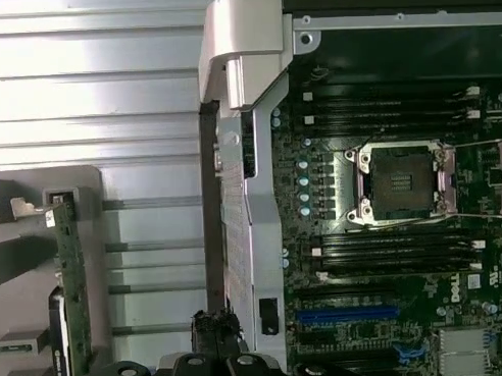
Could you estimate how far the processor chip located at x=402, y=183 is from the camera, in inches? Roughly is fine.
14 inches.
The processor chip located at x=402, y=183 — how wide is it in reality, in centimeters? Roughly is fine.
6 centimeters.
